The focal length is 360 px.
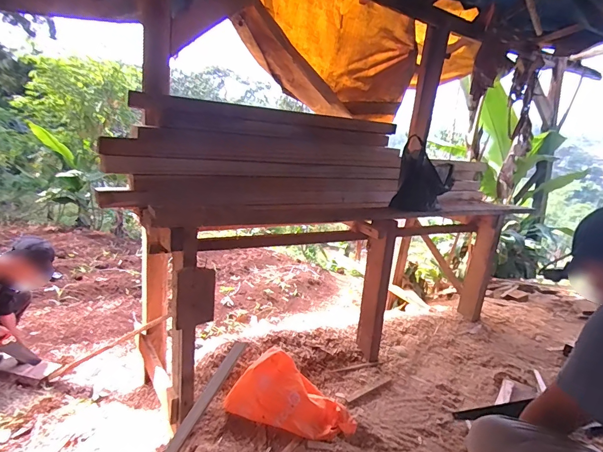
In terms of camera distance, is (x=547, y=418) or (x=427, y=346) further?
(x=427, y=346)

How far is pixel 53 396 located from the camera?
1866 mm

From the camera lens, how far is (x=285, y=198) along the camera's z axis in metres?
1.56

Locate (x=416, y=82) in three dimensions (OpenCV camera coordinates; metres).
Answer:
(0.743, -0.927, 2.353)

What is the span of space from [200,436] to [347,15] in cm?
228.1

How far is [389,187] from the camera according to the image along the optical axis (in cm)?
180.3

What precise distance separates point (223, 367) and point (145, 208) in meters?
0.69

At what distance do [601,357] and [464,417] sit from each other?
661mm

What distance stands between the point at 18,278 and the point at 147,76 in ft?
5.29

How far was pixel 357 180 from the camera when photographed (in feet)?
5.76

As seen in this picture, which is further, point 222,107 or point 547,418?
point 222,107

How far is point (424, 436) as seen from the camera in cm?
128.9

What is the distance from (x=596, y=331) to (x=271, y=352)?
3.259 ft

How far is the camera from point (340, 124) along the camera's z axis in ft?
5.90

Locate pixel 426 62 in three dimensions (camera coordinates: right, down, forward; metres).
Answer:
(0.812, -1.061, 2.366)

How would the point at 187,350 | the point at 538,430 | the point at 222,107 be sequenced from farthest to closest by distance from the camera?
the point at 222,107
the point at 187,350
the point at 538,430

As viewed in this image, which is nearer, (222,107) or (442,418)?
(442,418)

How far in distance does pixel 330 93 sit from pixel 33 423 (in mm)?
2227

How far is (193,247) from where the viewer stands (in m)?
1.13

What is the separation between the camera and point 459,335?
195.9cm

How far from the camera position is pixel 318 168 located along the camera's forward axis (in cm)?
166.3

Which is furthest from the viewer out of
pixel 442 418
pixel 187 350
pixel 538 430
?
pixel 442 418

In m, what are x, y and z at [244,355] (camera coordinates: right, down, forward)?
(-0.227, 0.519, 1.461)
